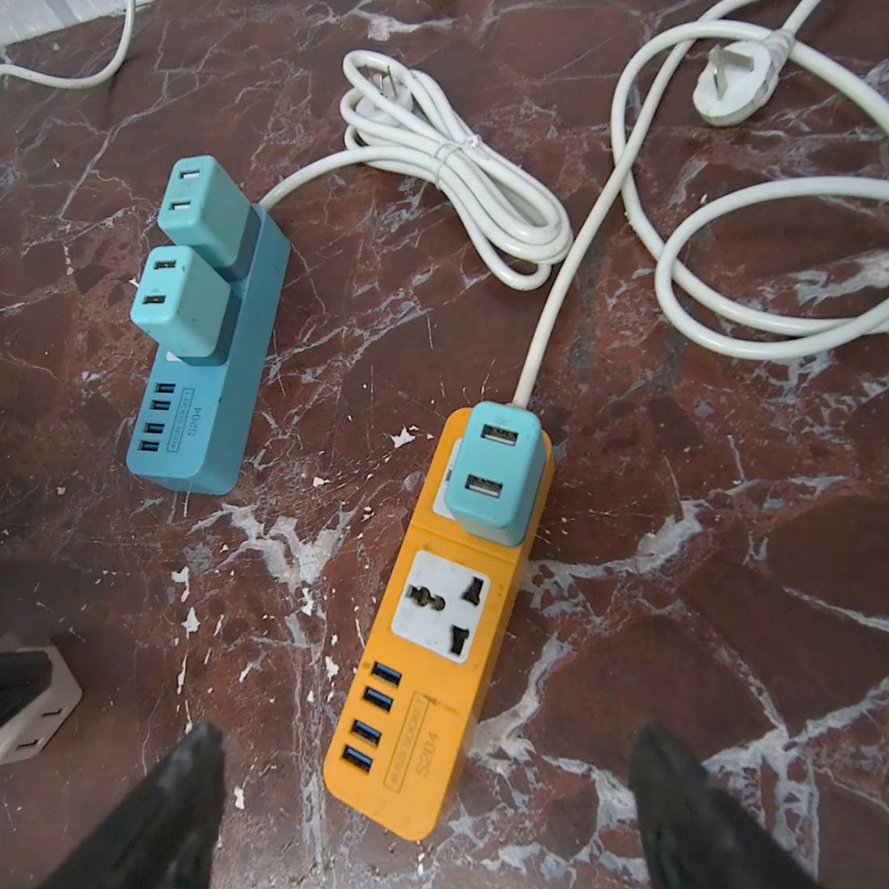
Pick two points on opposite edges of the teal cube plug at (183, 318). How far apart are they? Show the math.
Physical span ≈ 4.7 cm
Opposite edges: (172, 354), (202, 257)
Span in pixels = √((202 - 172)² + (354 - 257)²) = 102 px
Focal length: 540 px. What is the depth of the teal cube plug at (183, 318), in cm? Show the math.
Distance from the camera = focal length × physical span / span in pixels = 540 × 4.7 / 102 = 24.9 cm
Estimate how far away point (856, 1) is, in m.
0.295
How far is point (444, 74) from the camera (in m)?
0.357
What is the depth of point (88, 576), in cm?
30.8
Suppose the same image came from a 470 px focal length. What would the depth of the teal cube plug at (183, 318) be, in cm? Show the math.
Distance from the camera = focal length × physical span / span in pixels = 470 × 4.7 / 102 = 21.7 cm
